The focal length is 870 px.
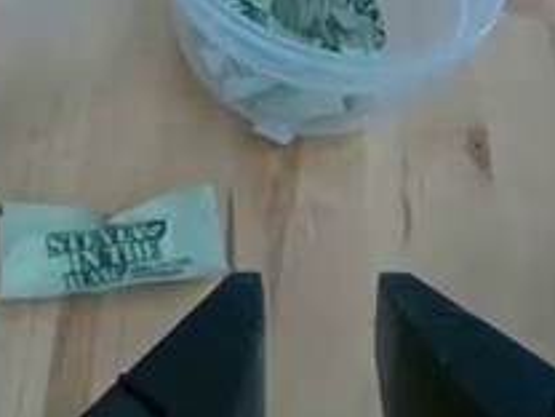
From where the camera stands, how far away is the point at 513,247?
0.273m

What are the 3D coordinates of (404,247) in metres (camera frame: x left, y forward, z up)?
(-0.038, 0.263, -0.011)

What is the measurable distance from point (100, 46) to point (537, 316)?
0.159m

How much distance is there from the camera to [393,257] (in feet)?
0.854

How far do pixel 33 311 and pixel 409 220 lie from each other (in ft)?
0.376

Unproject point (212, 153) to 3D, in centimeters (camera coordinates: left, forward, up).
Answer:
(2.0, 26.5, 1.7)

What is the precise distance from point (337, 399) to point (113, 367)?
0.195 ft

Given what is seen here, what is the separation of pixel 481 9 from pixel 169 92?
0.098 metres

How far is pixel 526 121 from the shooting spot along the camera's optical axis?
0.991 ft

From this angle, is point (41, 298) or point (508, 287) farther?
point (508, 287)

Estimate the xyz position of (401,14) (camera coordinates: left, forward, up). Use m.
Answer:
(-0.039, 0.274, 0.061)

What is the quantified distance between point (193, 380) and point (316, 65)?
157 millimetres

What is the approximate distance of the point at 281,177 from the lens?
26.6cm

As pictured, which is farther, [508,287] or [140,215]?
[508,287]

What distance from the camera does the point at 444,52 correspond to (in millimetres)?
234

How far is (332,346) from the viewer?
241 millimetres

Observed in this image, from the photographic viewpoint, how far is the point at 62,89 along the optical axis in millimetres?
264

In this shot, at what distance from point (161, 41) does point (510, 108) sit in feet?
0.402

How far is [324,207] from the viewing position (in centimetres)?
26.4

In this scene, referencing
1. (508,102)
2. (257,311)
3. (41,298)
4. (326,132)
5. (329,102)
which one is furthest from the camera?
(508,102)

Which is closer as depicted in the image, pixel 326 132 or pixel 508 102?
pixel 326 132

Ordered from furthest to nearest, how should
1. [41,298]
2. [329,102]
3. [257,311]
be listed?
[329,102], [41,298], [257,311]

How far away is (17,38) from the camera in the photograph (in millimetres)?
271
